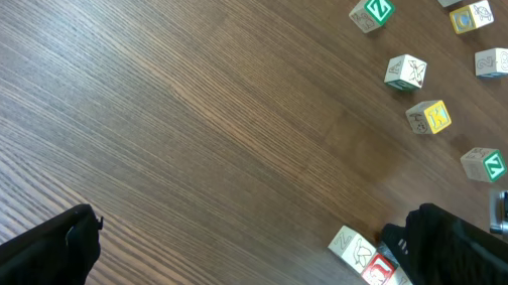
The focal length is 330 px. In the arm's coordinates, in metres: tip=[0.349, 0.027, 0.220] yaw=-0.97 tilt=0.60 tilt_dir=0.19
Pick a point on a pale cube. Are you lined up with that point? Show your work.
Pale cube: pixel (405, 68)
Spot straight below the gripper: (193, 161)
Gap right in the picture: about 0.225 m
Gap up in the picture: about 0.099 m
Picture right, in the arm's axes = (cos(yaw), sin(yaw)) = (cos(-0.97), sin(-0.97)) = (0.565, -0.825)
Picture up, in the arm's axes = (-sin(yaw), cos(yaw)) = (0.825, 0.565)
Move = gap right * picture right + gap up * picture up = 0.225 * (0.565, -0.825) + 0.099 * (0.825, 0.565) = (0.209, -0.130) m
Target = tip + move = (0.349, 0.027) + (0.209, -0.130) = (0.558, -0.103) m
Distance to move = sqrt(0.209^2 + (-0.130)^2) = 0.246 m
Lined up (within 0.02 m)? 0.246 >= 0.02, so no
